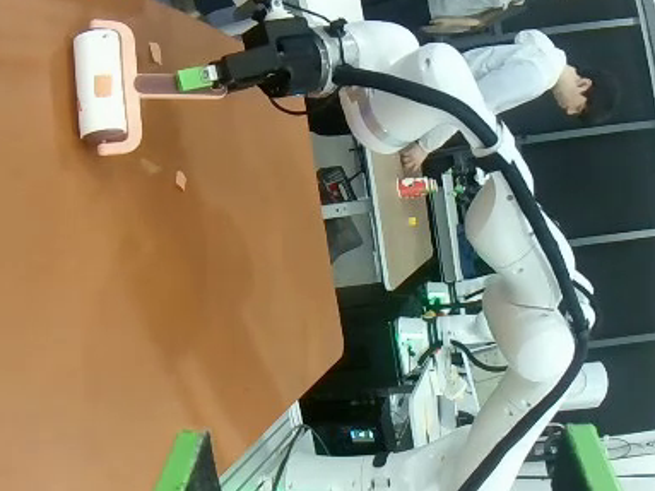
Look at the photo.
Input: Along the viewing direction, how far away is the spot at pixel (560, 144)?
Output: 357.5 cm
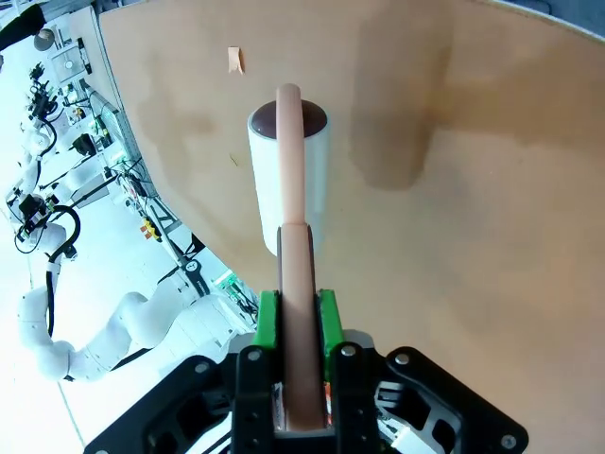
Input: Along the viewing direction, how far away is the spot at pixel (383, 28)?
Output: 17.7 cm
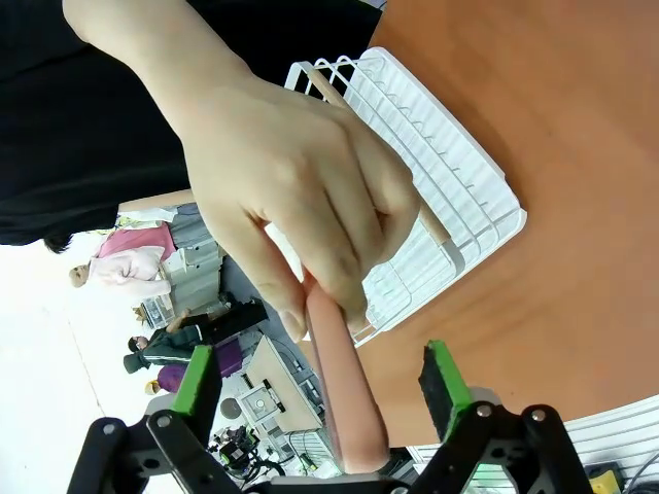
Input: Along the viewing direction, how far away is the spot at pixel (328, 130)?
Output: 18.2 cm
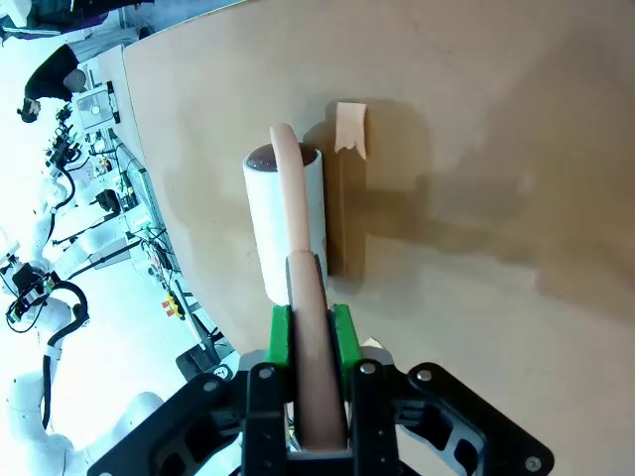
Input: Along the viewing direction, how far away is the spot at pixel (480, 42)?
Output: 10.6 cm
